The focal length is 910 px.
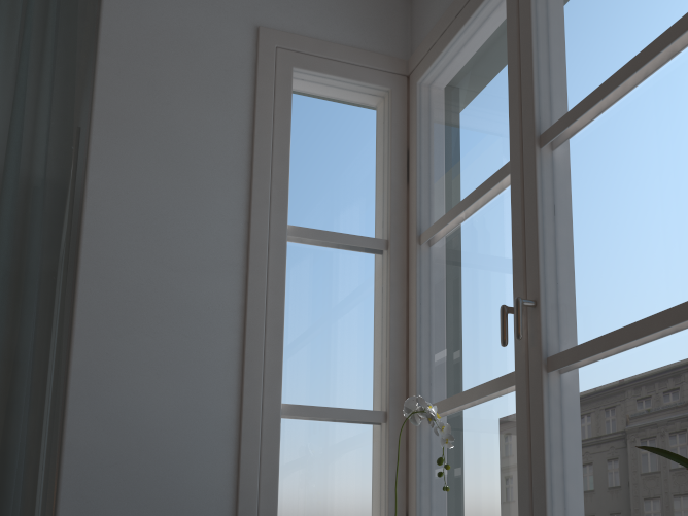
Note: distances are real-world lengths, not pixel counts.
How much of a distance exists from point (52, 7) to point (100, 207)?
0.59 meters

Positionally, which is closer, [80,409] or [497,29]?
[80,409]

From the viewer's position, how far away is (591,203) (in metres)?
26.8

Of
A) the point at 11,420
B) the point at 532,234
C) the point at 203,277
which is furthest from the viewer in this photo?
the point at 203,277

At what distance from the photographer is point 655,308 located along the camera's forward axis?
2613cm

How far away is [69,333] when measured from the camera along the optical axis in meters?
2.51

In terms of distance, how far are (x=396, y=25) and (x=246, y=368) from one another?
126cm

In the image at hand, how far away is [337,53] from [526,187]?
1.02 m

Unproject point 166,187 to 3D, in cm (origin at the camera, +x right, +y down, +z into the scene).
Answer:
(-49, -19, 261)

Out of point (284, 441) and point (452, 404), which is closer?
point (452, 404)

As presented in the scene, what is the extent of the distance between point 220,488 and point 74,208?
84 cm

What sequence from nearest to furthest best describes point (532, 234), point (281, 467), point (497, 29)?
point (532, 234) < point (281, 467) < point (497, 29)

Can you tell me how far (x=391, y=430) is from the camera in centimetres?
259

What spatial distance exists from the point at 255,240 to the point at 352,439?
28.2 m

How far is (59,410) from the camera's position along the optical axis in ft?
7.61

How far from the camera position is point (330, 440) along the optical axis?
98.3 ft

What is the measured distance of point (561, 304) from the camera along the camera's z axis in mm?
35195

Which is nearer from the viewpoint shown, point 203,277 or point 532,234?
point 532,234

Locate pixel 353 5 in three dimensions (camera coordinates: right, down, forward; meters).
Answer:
(0.03, -0.79, 3.01)

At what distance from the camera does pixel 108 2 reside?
2.73 m

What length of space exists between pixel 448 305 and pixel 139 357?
33991mm

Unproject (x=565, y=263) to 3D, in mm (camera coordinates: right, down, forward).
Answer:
(8621, 195, 35209)

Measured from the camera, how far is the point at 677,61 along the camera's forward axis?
2546 cm
